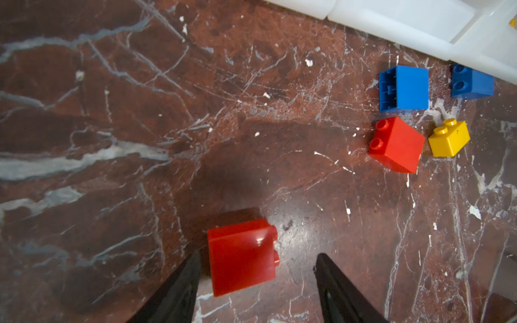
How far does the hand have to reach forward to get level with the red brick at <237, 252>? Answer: I'd say 1.1 centimetres.
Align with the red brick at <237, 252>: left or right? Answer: Should be left.
